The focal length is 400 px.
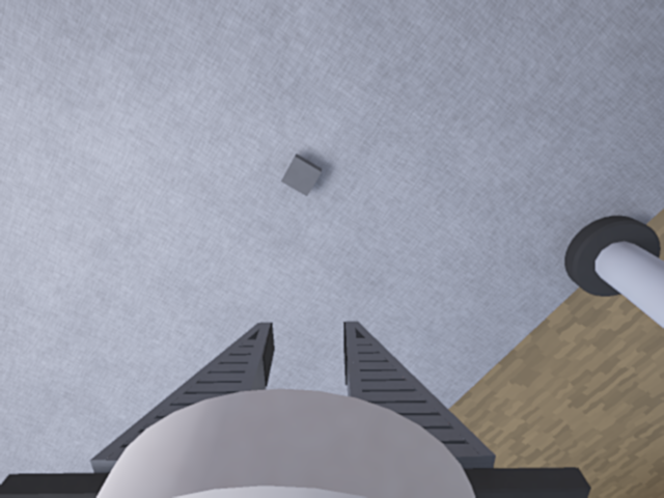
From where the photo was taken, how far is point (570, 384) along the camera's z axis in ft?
4.688

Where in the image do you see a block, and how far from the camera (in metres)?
[301,174], 0.390 metres

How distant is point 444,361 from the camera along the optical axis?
0.500m

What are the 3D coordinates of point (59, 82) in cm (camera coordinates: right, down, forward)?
(-25.8, -15.8, 37.5)

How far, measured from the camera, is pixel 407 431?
0.072 m

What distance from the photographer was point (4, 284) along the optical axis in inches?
18.24

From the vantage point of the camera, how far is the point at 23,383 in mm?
523

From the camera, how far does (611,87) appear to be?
14.59 inches

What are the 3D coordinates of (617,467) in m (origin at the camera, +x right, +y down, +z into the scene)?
(1.153, 0.881, 1.595)

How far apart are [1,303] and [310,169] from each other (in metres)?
0.410

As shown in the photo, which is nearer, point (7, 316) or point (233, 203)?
point (233, 203)

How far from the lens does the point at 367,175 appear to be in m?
0.407

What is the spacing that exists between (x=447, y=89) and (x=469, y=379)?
354 millimetres

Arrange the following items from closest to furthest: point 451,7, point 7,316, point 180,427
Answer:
point 180,427, point 451,7, point 7,316

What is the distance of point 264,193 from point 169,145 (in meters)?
0.104

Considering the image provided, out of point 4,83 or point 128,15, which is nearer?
point 128,15

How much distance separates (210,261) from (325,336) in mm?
165

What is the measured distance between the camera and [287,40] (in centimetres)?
35.8
